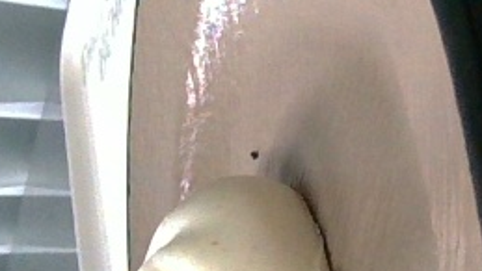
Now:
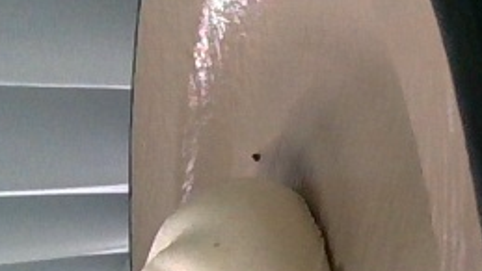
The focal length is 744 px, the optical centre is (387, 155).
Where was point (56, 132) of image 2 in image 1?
out of view
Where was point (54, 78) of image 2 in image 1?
out of view
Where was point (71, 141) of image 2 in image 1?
out of view
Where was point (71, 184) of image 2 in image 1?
out of view
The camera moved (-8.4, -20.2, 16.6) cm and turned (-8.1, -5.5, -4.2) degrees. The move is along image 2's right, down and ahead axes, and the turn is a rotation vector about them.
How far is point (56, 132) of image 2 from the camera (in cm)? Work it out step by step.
Same point in image 1: out of view, so can't triangulate
Depth by eye ~ 52.3 cm
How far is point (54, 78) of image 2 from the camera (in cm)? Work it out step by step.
Same point in image 1: out of view, so can't triangulate
Depth by eye ~ 42.4 cm
